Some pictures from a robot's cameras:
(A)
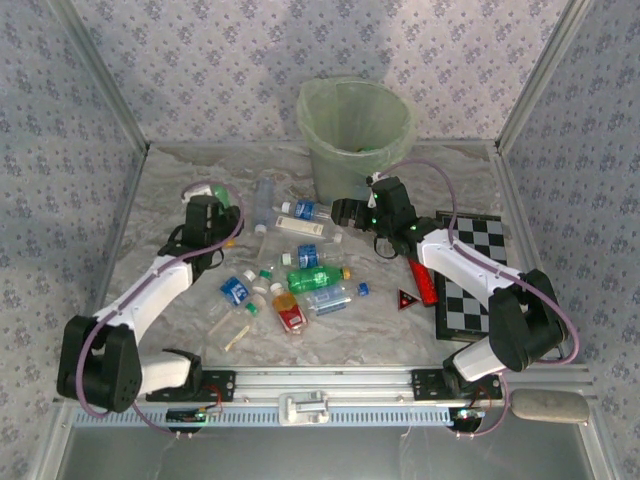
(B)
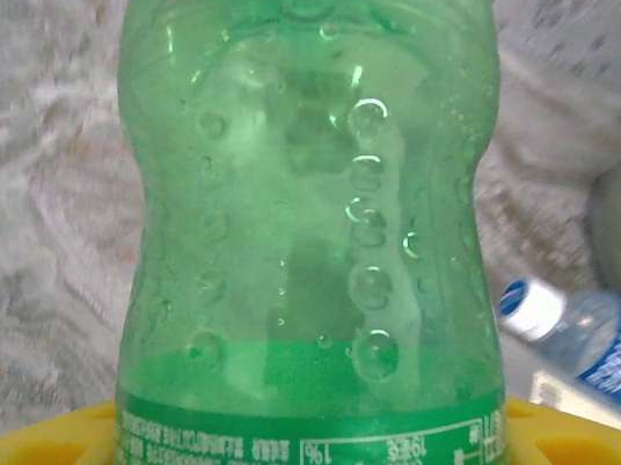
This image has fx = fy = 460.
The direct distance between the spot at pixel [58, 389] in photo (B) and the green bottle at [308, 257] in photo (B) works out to 20.0 cm.
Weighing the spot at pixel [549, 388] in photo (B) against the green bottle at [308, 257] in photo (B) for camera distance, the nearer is the green bottle at [308, 257] in photo (B).
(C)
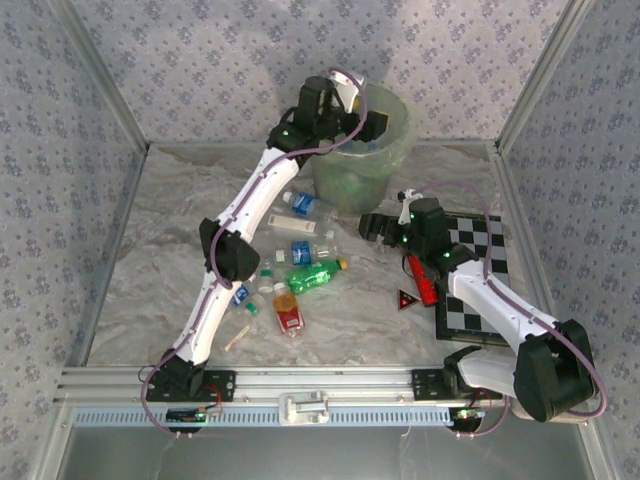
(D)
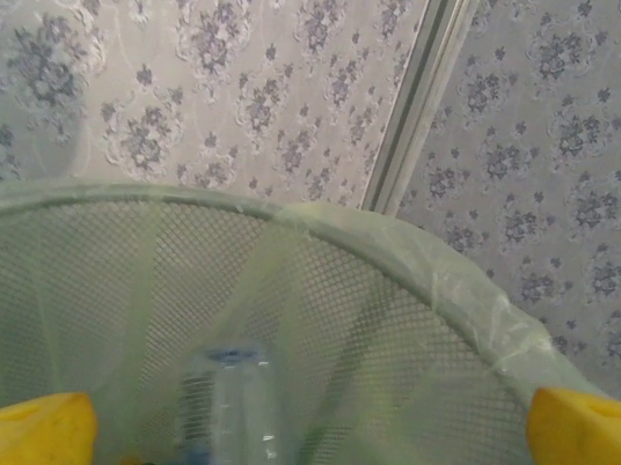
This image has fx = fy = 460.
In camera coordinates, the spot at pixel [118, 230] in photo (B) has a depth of 24.5 cm.
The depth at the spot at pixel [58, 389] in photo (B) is 20.4 cm.
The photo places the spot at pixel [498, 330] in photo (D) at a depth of 15.7 cm.
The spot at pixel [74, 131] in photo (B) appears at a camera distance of 26.5 cm.
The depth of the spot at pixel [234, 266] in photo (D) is 21.3 cm.
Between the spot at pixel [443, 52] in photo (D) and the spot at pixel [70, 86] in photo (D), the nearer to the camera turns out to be the spot at pixel [70, 86] in photo (D).
